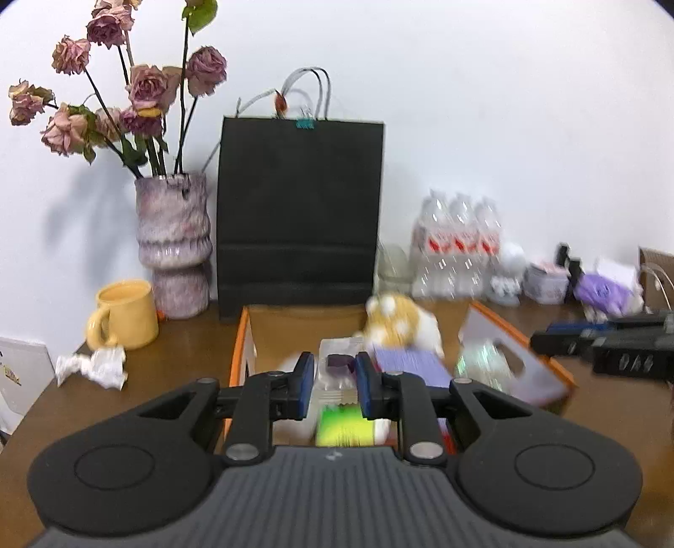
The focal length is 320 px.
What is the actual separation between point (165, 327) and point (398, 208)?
1.602 ft

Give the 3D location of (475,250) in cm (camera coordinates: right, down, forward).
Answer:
(29.3, -6.8, 60.8)

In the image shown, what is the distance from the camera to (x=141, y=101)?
0.290 meters

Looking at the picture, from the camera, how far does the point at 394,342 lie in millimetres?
360

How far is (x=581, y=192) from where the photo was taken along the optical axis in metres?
0.658

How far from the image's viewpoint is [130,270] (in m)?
0.562

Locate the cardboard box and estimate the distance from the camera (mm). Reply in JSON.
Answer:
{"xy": [240, 350], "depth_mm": 300}

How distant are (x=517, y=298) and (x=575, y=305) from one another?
196mm

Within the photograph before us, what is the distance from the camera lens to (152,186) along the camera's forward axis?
0.405 m

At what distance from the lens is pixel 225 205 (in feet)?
1.472

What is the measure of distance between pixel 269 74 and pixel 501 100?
504mm

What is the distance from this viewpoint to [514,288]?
65.8 centimetres

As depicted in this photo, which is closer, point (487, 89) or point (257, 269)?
point (257, 269)

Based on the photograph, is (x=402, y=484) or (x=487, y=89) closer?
(x=402, y=484)

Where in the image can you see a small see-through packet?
(339, 363)

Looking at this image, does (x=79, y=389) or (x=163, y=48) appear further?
(x=163, y=48)

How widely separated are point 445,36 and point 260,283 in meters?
0.633

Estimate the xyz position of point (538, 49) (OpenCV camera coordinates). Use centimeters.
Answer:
(51.9, -59.6, 50.6)

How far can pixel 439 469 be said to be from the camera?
55mm
